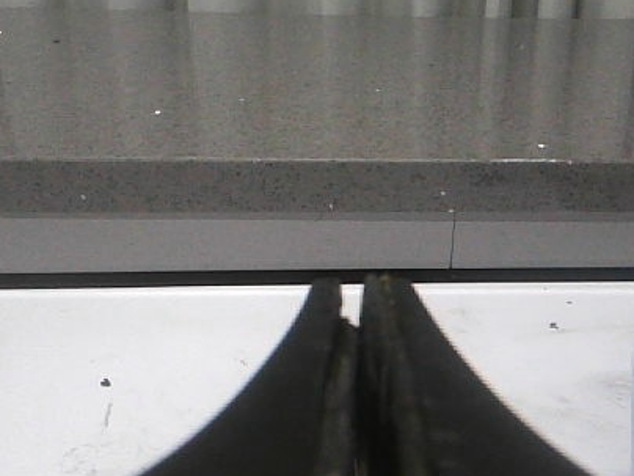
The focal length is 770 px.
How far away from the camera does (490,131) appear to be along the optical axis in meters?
0.586

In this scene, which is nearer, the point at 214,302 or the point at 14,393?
the point at 14,393

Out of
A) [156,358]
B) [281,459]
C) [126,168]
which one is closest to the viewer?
[281,459]

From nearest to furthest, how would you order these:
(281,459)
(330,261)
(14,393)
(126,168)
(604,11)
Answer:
(281,459) < (14,393) < (126,168) < (330,261) < (604,11)

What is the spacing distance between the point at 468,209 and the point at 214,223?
18.0cm

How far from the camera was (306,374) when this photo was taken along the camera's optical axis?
0.303 ft

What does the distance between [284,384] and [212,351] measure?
405 millimetres

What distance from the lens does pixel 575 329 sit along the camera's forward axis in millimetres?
508

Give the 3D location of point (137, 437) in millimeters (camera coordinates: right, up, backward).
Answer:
(-92, -101, -418)

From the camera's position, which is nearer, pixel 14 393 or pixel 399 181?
pixel 14 393

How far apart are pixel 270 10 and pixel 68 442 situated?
83.0cm

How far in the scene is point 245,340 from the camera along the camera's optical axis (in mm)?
500

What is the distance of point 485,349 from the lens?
1.594 ft

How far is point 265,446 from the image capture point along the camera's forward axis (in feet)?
0.248

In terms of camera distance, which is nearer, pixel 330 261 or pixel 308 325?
pixel 308 325

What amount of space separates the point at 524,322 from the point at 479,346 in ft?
0.149

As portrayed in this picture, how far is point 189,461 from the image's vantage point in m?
0.073

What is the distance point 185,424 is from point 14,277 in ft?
0.702

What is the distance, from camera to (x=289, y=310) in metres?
0.531

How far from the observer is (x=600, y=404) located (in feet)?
1.434

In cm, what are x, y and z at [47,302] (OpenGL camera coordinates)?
(-18.2, -4.2, -54.4)

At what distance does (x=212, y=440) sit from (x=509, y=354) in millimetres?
428

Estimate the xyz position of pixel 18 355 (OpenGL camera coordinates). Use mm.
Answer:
(-178, -69, -486)
